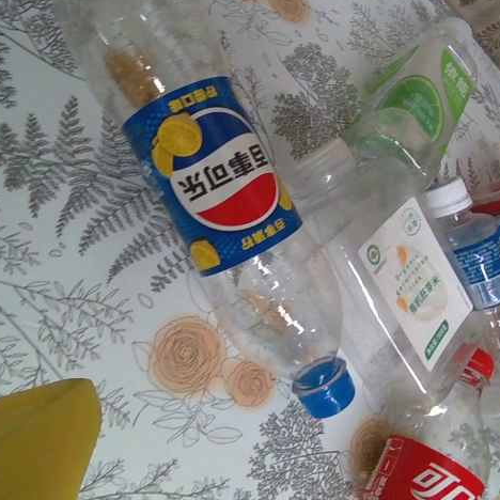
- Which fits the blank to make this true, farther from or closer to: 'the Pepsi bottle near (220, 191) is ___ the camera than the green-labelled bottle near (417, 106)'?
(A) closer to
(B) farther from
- (A) closer to
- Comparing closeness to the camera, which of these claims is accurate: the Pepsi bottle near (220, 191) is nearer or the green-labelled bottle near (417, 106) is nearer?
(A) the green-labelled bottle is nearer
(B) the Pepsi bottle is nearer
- (B) the Pepsi bottle is nearer
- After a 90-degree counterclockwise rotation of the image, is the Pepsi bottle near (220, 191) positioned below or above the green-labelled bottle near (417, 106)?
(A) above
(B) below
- (B) below
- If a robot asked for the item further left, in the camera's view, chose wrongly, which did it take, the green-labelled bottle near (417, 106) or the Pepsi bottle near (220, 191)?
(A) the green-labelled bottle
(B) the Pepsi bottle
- (A) the green-labelled bottle
